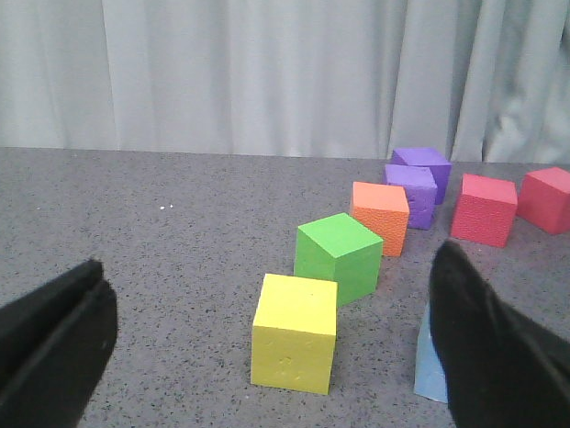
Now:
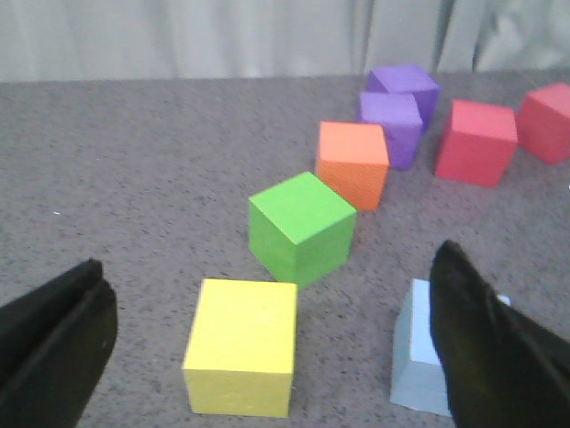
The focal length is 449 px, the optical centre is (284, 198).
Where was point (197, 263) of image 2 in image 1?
[251, 282]
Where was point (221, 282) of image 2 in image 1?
[279, 278]
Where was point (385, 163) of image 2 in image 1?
[407, 212]
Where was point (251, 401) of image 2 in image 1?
[299, 372]
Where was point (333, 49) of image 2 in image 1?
[363, 137]
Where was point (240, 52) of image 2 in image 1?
[286, 136]
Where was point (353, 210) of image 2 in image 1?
[381, 240]
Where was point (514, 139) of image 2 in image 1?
[515, 203]
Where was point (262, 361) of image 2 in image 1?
[313, 329]
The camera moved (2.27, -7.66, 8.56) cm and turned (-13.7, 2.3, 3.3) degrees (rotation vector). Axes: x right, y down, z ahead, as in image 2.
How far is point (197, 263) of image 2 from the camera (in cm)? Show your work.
Same point in image 1: (251, 282)
Lens distortion: small
With the camera's turn undone = (251, 282) rotated by (13.7, -2.3, -3.3) degrees = (235, 176)
Shift in y = 176 − 263 = -87 px
Pixels from centre = 176 − 198 = -22 px
Depth = (focal length × move down − pixels from centre × move ahead) ÷ shift = (449 × (-7.66) − (-22) × 8.56) ÷ (-87) = (-3439.34 − (-188.32)) ÷ (-87) = -3251.02 ÷ (-87) = 37.4 cm
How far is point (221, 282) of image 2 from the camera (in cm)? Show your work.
Same point in image 1: (279, 278)
Lens distortion: small
With the camera's turn undone = (279, 278) rotated by (13.7, -2.3, -3.3) degrees = (263, 171)
Shift in y = 171 − 282 = -111 px
Pixels from centre = 171 − 198 = -27 px
Depth = (focal length × move down − pixels from centre × move ahead) ÷ shift = (449 × (-7.66) − (-27) × 8.56) ÷ (-111) = (-3439.34 − (-231.12)) ÷ (-111) = -3208.22 ÷ (-111) = 28.9 cm
